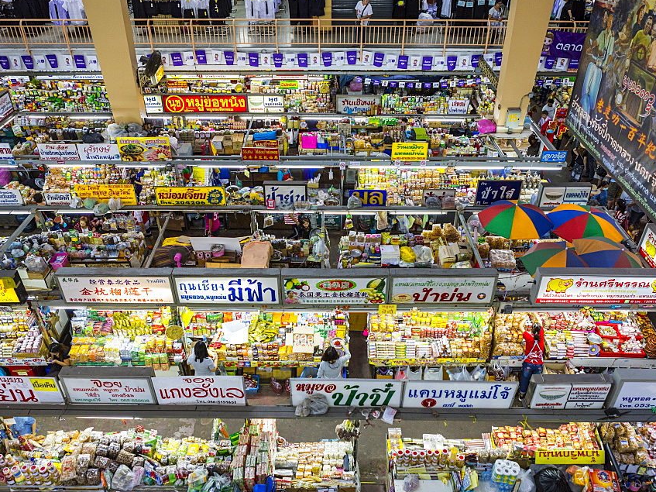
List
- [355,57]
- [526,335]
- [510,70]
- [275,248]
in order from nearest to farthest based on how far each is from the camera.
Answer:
1. [526,335]
2. [275,248]
3. [510,70]
4. [355,57]

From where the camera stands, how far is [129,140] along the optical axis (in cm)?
1232

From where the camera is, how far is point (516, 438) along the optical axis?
747 centimetres

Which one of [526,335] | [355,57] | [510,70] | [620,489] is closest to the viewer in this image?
[620,489]

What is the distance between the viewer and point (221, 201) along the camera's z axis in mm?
12018

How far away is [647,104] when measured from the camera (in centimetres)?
912

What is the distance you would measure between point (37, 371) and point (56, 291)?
5.29 ft

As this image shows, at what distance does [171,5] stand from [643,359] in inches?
735

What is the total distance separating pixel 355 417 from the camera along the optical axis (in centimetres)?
700

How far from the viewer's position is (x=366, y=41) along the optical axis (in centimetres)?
1843

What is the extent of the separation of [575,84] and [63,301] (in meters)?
11.5

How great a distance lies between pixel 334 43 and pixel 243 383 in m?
14.1

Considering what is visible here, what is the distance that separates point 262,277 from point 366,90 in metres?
12.1

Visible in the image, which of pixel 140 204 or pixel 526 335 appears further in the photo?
pixel 140 204

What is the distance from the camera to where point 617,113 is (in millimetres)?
10165

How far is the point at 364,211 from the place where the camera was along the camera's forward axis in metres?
11.4

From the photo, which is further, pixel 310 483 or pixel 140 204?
pixel 140 204

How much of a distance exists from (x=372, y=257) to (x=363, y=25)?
981 cm

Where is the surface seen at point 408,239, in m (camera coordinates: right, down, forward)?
(1.68, -0.14, 10.89)

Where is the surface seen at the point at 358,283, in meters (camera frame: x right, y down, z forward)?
(0.43, 0.53, 7.46)

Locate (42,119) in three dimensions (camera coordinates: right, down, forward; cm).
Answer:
(-836, -370, 1516)

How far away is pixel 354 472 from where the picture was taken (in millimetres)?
7282

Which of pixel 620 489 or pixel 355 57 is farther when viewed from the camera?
pixel 355 57
